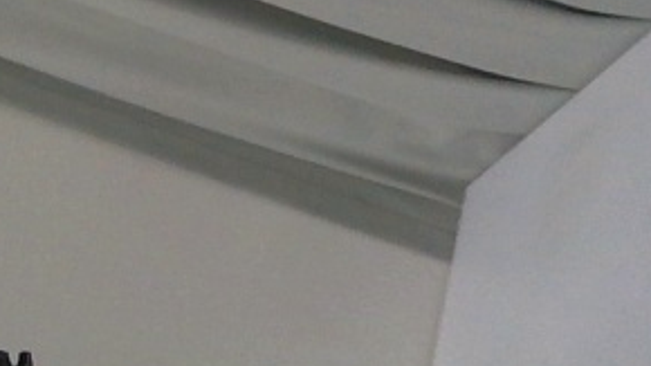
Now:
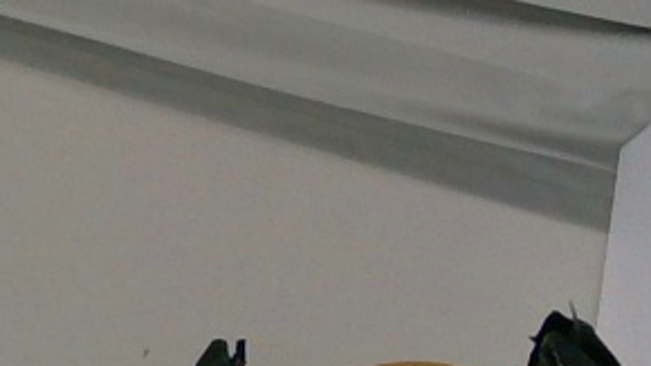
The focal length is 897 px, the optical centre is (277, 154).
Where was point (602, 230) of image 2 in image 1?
[446, 260]
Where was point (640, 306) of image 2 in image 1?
[473, 329]
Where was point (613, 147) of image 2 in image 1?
[461, 184]
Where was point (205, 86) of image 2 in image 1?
[81, 100]
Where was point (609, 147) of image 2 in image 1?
[457, 184]
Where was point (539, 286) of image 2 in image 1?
[386, 311]
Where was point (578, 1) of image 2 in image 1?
[429, 42]
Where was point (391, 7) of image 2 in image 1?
[262, 35]
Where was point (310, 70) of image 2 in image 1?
[184, 92]
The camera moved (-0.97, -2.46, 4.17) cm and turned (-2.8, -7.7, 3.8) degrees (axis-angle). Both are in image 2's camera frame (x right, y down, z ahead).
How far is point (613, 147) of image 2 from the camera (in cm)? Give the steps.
Match in image 1: (461, 184)
Lens distortion: small
Without the rotation = (461, 184) rotated by (2.8, 7.7, -3.8) degrees = (591, 124)
Disparity in y = 124 - 147 = -23 px
Pixels from centre = 124 - 154 = -30 px
Depth = (focal length × move down - pixels from centre × move ahead) / disparity = (897 × (-2.46) - (-30) × 4.17) / (-23) = (-2206.62 - (-125.1)) / (-23) = -2081.52 / (-23) = 90.5 cm
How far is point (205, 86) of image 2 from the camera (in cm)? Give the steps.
Match in image 1: (81, 100)
Lens distortion: small
Without the rotation = (81, 100) rotated by (2.8, 7.7, -3.8) degrees = (199, 66)
Disparity in y = 66 - 86 = -20 px
Pixels from centre = 66 - 154 = -88 px
Depth = (focal length × move down - pixels from centre × move ahead) / disparity = (897 × (-2.46) - (-88) × 4.17) / (-20) = (-2206.62 - (-366.96)) / (-20) = -1839.66 / (-20) = 92.0 cm
